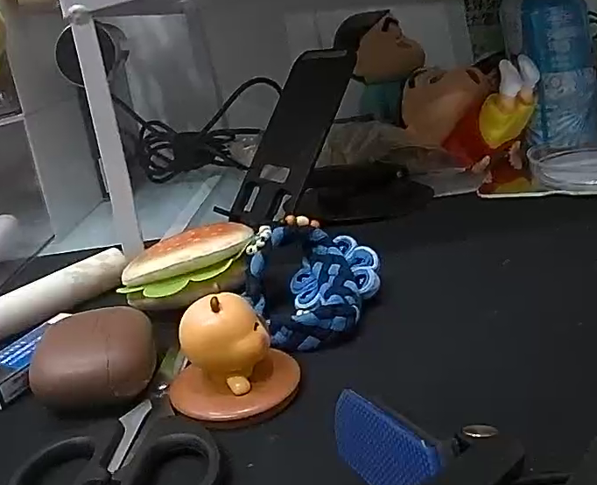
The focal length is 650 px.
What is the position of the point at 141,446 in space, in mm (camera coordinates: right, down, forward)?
(-44, 60, 181)

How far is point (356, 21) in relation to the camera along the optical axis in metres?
0.48

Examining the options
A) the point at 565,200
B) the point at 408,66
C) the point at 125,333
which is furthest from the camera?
the point at 408,66

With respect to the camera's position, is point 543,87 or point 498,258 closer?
point 498,258

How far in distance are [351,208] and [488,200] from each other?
7.8 centimetres

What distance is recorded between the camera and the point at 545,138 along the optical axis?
16.05 inches

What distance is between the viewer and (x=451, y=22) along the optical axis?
0.51 meters

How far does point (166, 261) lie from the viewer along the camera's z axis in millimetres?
263

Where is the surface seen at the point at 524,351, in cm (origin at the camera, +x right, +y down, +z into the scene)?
(7.8, 3.6, 21.0)

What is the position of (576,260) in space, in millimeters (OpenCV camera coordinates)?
(122, 8, 265)

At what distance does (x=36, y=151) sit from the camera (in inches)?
16.32

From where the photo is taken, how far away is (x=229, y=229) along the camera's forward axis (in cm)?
27.8

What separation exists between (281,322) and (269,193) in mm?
136

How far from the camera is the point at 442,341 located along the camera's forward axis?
22.7 cm

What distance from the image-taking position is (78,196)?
1.542 ft

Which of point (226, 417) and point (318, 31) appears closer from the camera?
point (226, 417)

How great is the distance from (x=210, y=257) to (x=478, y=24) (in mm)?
349

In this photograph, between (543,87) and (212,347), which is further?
(543,87)

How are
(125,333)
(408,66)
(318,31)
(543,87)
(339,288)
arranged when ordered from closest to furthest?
(125,333) < (339,288) < (543,87) < (408,66) < (318,31)

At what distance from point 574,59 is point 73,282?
1.109 ft

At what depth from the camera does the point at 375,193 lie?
380 mm

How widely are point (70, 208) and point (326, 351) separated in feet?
0.96

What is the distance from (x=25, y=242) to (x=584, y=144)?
390mm
